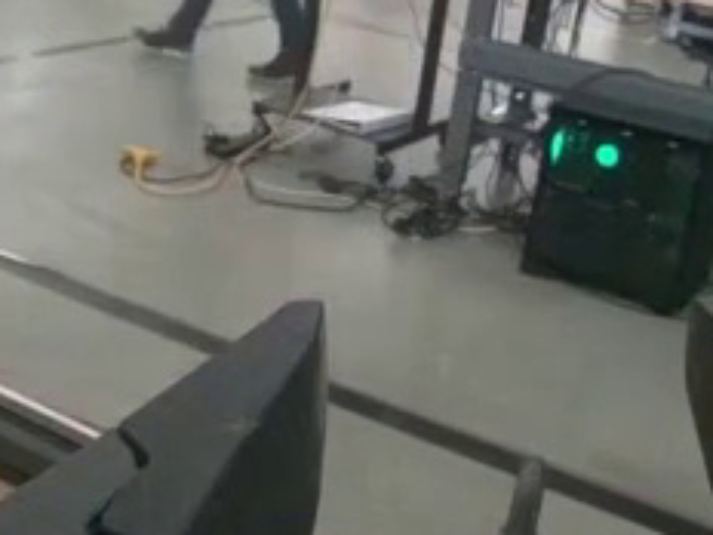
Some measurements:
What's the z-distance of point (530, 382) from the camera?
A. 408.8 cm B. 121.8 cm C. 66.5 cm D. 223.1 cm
D.
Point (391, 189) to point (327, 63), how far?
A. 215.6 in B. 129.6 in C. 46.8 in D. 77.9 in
C.
